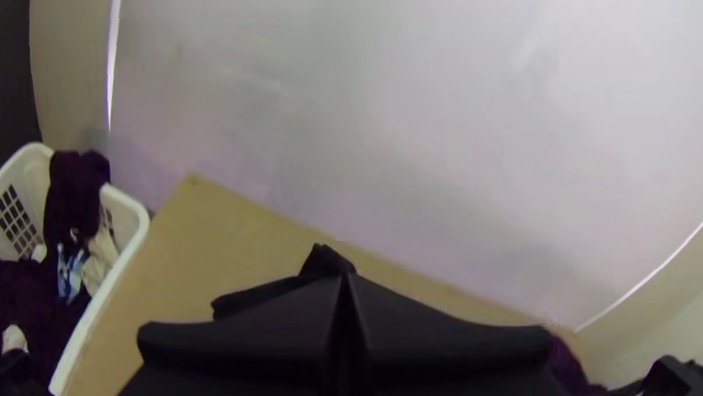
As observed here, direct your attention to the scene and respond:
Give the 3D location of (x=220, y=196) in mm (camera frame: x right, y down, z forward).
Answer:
(-239, -4, 512)

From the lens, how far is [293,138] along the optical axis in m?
0.592

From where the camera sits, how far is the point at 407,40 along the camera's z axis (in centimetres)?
44.9

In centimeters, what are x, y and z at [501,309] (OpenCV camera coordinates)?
(37.5, 27.4, 64.2)

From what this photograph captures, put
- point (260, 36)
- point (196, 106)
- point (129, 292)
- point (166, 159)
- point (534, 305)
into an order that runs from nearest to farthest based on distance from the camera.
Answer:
point (129, 292) → point (260, 36) → point (196, 106) → point (166, 159) → point (534, 305)

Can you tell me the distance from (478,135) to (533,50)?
20.2 cm

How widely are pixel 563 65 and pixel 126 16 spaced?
0.915m

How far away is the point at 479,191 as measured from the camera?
60.7 centimetres

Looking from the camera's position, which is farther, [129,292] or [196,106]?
[196,106]

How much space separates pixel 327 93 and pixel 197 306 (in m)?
0.419

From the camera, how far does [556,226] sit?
62.9 cm

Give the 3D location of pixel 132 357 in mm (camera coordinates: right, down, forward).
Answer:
(-280, 204, 268)

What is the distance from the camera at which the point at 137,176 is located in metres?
0.723

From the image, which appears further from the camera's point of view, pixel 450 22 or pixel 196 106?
pixel 196 106

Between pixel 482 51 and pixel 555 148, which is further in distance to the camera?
pixel 555 148

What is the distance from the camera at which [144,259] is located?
36.5 cm

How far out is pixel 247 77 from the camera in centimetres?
51.9

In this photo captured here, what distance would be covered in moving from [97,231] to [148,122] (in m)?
0.317

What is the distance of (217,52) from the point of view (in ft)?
1.616

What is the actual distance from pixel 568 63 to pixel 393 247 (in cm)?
58.3

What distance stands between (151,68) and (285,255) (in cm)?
51.7

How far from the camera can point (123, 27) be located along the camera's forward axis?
45.7 centimetres

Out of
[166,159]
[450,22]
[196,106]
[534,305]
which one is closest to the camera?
[450,22]
